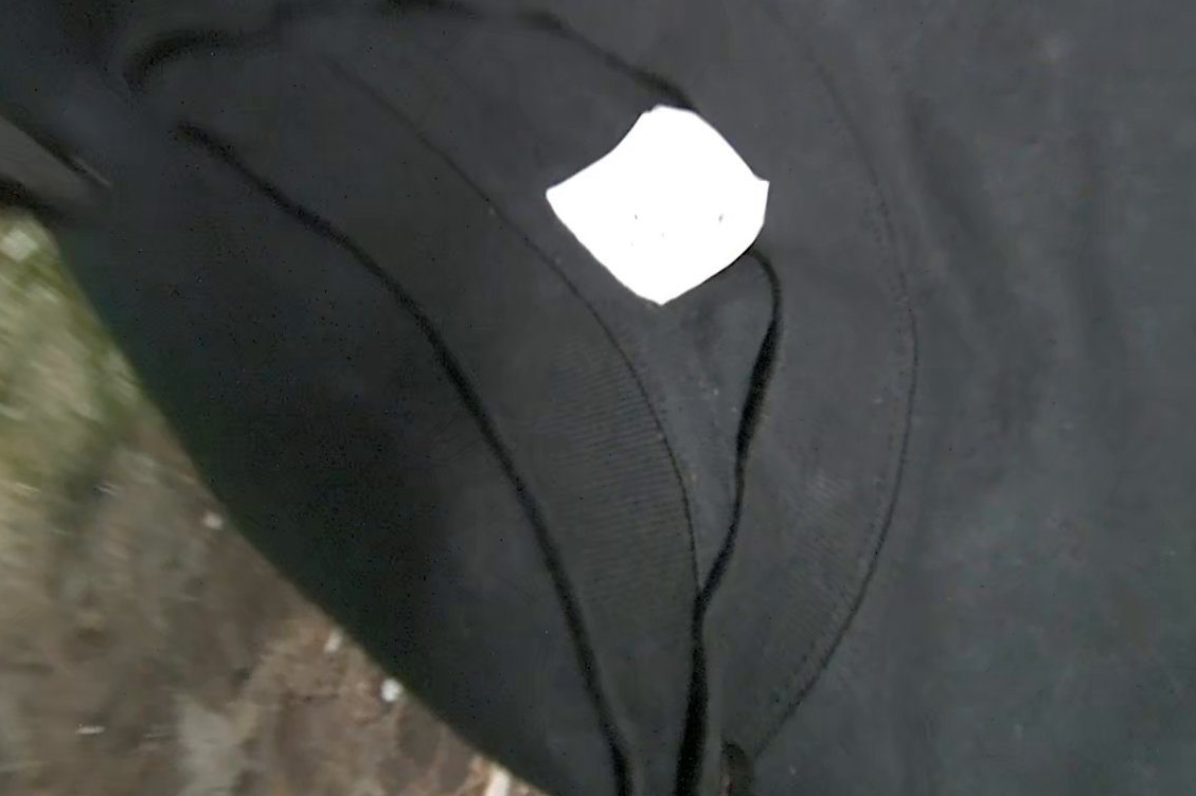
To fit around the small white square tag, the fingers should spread 0.033 m.
